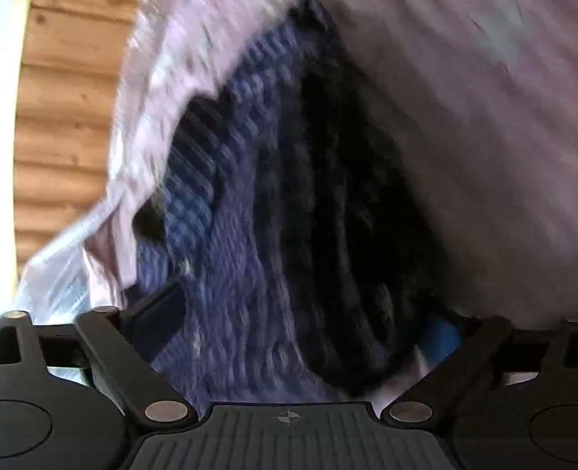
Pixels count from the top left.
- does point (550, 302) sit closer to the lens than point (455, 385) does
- No.
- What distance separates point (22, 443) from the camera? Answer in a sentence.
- Point (22, 443) has a depth from the camera of 48 mm.
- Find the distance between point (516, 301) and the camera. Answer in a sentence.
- Measured from the camera, point (516, 301) is 133 mm away.
